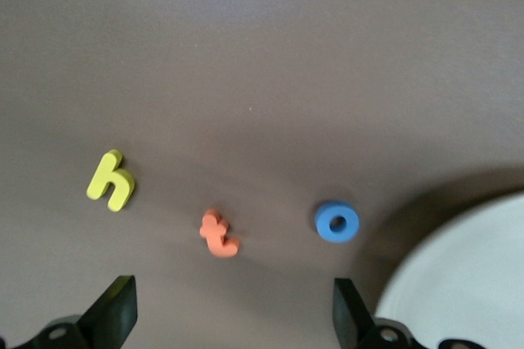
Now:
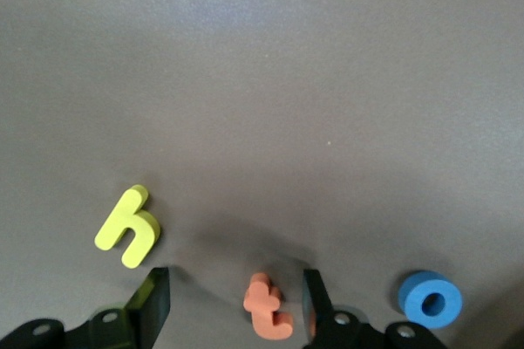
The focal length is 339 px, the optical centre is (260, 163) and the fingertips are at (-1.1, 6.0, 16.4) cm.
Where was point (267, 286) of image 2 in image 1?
[216, 218]
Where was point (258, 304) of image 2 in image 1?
[210, 232]
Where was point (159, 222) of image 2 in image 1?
[133, 176]
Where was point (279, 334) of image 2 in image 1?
[227, 253]
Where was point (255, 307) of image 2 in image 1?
[208, 234]
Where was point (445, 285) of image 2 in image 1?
[347, 210]
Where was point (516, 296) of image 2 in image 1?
[403, 215]
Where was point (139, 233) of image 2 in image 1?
[118, 185]
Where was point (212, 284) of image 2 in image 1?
[176, 219]
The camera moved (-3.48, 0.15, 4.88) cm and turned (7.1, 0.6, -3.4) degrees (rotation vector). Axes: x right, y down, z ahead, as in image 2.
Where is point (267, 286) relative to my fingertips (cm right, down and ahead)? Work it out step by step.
In image 1: (216, 218)
Lens distortion: small
Corrected for the turn = (216, 218) rotated by (-7.1, -0.6, 3.4) degrees = (207, 259)
Shift in x = 207 - 267 = -60 px
Pixels from centre = 207 - 260 = -53 px
Depth = (focal length * move right - pixels from centre * move ahead) / shift = (339 * (-3.48) - (-53) * 4.88) / (-60) = (-1179.72 - (-258.64)) / (-60) = -921.08 / (-60) = 15.4 cm
Right of the camera = (x - centre x) * depth / focal length = (267 - 260) * 15.4 / 339 = 0.3 cm
Down from the camera = (y - centre y) * depth / focal length = (286 - 163) * 15.4 / 339 = 5.6 cm
From the fingertips = (right, down, depth) - fingertips = (0.3, 5.6, 15.4) - (-1.1, 6.0, 16.4) = (1.4, -0.4, -1.0) cm
Would closing now pinch that exact spot? yes
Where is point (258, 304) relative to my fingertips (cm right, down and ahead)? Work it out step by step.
In image 1: (210, 232)
Lens distortion: small
Corrected for the turn = (210, 232) rotated by (-7.1, -0.6, 3.4) degrees = (199, 274)
Shift in x = 199 - 258 = -59 px
Pixels from centre = 199 - 260 = -61 px
Depth = (focal length * move right - pixels from centre * move ahead) / shift = (339 * (-3.48) - (-61) * 4.88) / (-59) = (-1179.72 - (-297.68)) / (-59) = -882.04 / (-59) = 14.9 cm
Right of the camera = (x - centre x) * depth / focal length = (258 - 260) * 14.9 / 339 = -0.1 cm
Down from the camera = (y - centre y) * depth / focal length = (304 - 163) * 14.9 / 339 = 6.2 cm
From the fingertips = (right, down, depth) - fingertips = (-0.1, 6.2, 14.9) - (-1.1, 6.0, 16.4) = (1.0, 0.2, -1.5) cm
Would closing now pinch that exact spot? yes
